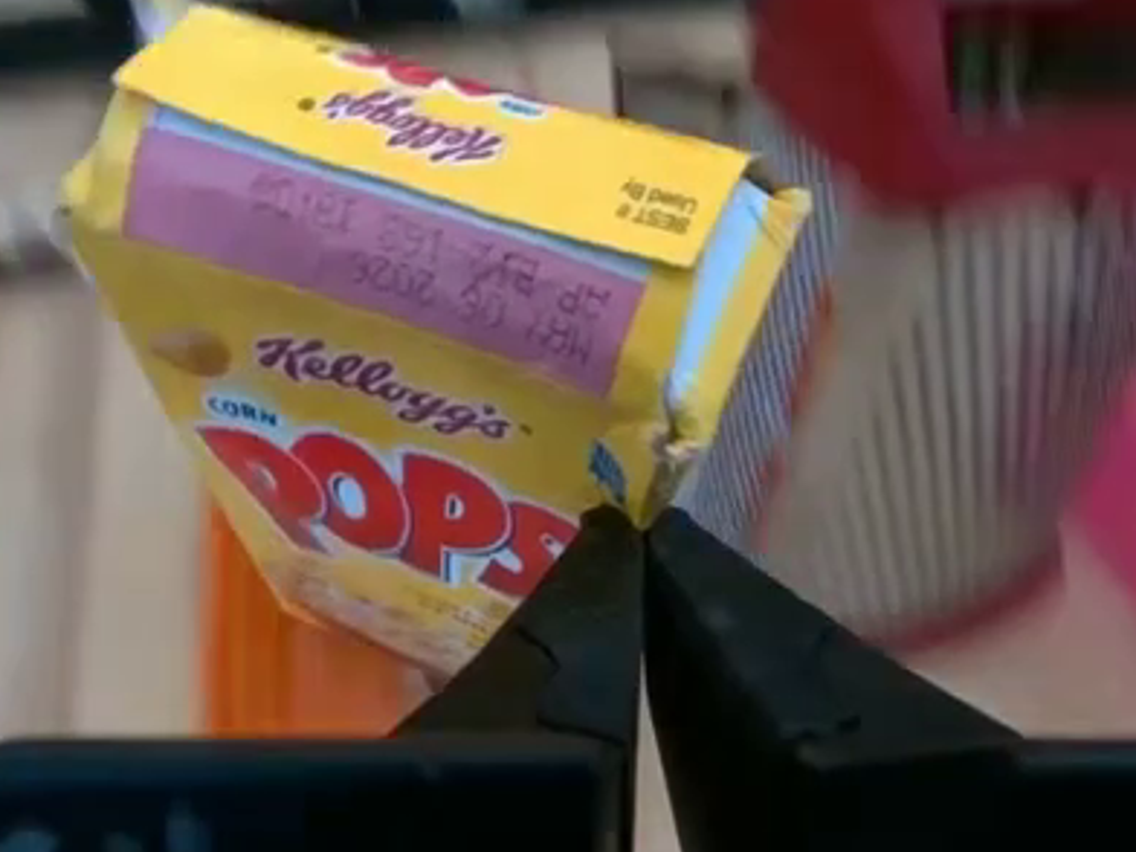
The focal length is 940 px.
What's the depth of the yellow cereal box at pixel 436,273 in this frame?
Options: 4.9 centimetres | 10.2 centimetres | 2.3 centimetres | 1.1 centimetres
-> 10.2 centimetres
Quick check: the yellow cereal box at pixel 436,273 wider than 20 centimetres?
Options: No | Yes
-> No
